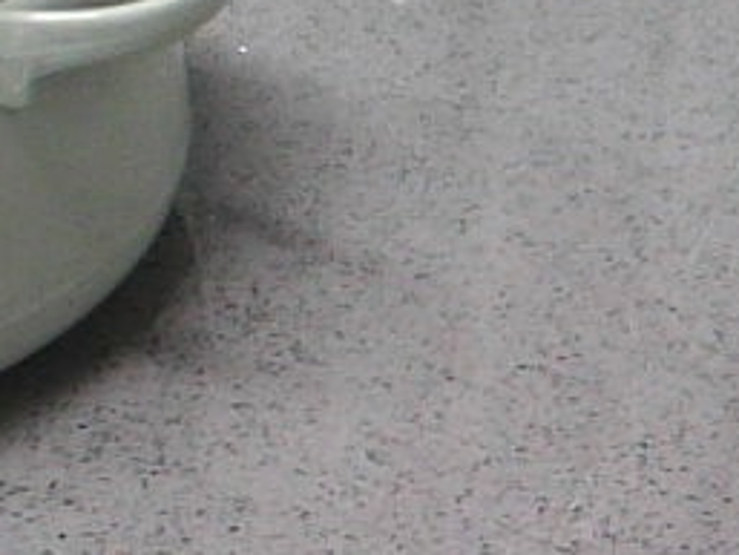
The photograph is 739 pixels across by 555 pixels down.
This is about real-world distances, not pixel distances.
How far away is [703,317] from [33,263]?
20.6 cm

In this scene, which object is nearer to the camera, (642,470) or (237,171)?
(642,470)

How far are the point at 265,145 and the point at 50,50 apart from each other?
0.606ft

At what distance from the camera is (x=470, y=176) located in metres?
0.499

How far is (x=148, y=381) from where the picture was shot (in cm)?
41.3

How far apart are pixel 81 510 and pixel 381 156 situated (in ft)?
0.612

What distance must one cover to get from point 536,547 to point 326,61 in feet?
0.818

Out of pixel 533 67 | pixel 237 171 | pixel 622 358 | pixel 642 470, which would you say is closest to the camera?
pixel 642 470

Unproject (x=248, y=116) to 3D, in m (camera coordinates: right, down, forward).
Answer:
(-0.043, -0.058, 0.524)

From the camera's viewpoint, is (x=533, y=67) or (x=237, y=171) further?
(x=533, y=67)

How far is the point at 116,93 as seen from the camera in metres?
0.372

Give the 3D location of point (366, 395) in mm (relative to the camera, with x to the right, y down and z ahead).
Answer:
(-1, 34, 412)

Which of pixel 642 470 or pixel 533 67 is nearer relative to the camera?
pixel 642 470

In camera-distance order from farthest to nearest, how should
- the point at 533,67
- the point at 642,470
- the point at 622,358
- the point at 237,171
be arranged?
1. the point at 533,67
2. the point at 237,171
3. the point at 622,358
4. the point at 642,470

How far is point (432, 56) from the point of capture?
0.563 m

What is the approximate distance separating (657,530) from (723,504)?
22 mm

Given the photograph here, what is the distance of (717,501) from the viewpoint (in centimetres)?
38.3

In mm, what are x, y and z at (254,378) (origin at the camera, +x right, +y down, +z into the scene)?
(-34, 30, 415)

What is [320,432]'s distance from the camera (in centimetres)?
39.8

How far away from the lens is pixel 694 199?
0.494 metres

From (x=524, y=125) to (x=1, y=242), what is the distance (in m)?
0.229

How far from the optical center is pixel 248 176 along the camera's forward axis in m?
0.494

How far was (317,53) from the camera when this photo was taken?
56.0cm
